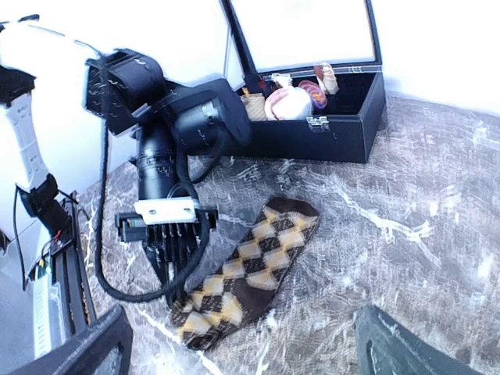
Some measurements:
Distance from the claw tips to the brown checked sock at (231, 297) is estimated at 17.8 cm.
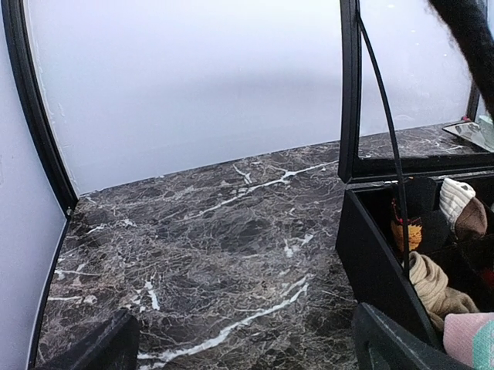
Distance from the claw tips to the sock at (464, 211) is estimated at 23.1 cm.
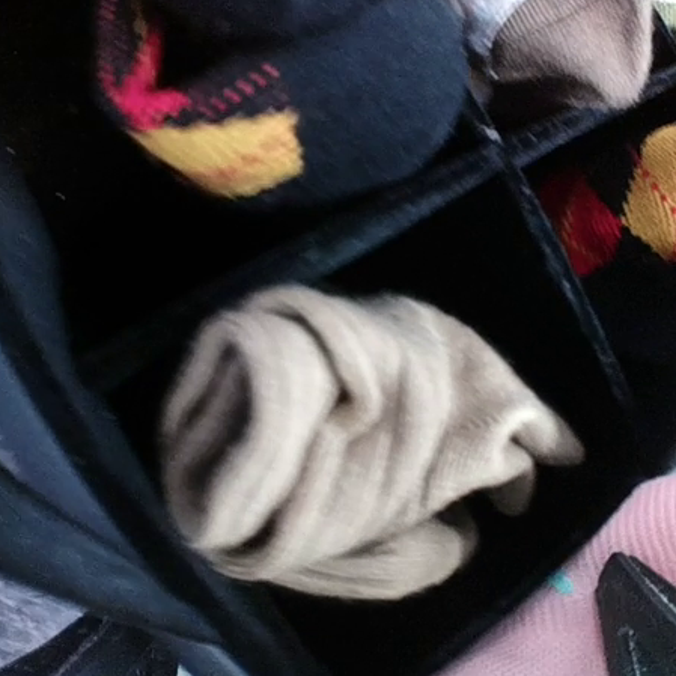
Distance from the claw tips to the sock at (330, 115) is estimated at 8.7 cm.
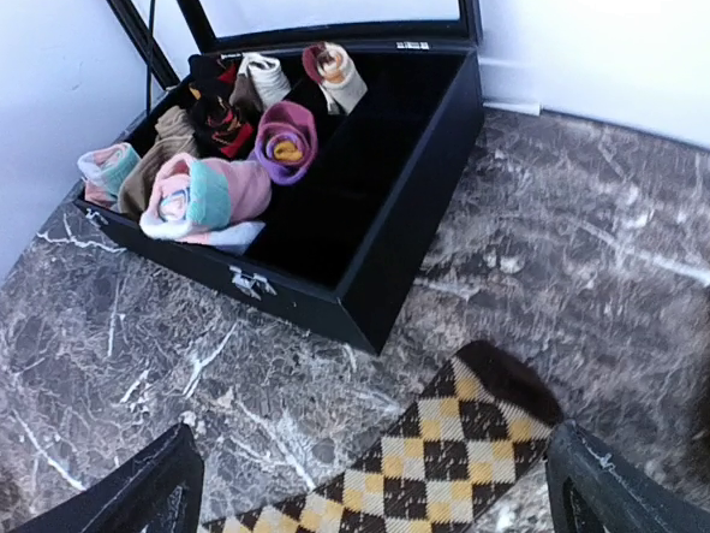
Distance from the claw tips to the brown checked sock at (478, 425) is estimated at 14.3 cm.
